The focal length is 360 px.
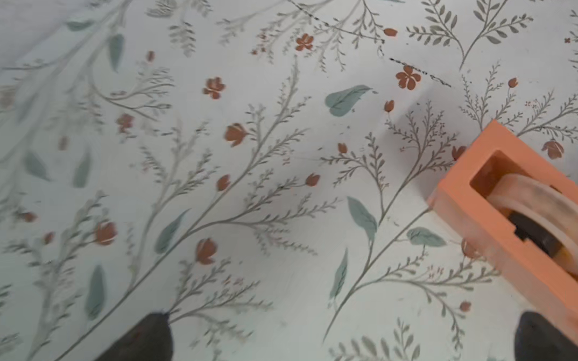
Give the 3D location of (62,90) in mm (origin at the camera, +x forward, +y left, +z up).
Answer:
(296, 164, 65)

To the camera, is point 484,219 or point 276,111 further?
point 276,111

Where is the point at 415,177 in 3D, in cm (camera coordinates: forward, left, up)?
(21.2, -7.7, 0.2)

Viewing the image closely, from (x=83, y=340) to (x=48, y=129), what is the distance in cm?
13.9

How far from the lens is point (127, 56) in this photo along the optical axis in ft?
0.94

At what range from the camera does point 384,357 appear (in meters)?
0.20

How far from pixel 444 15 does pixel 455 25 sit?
0.034 ft

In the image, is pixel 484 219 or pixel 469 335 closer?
pixel 484 219

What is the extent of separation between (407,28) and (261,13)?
0.352 ft

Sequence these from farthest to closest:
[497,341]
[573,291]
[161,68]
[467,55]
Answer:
[161,68], [467,55], [497,341], [573,291]

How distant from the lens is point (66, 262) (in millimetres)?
268

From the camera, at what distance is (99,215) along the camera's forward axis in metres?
0.27

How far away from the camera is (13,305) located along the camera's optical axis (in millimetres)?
273

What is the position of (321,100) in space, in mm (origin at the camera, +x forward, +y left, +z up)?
(238, -22, 50)

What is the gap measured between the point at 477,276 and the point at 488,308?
0.02 meters

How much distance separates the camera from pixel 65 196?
27.8 cm

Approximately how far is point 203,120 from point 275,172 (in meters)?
0.06

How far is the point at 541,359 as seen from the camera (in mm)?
80

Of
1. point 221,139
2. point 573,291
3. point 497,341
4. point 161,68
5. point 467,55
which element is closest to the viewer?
point 573,291

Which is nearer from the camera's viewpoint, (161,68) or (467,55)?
(467,55)

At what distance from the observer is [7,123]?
30.4cm

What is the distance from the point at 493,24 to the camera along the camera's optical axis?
0.21m

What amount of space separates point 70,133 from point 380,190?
223 mm
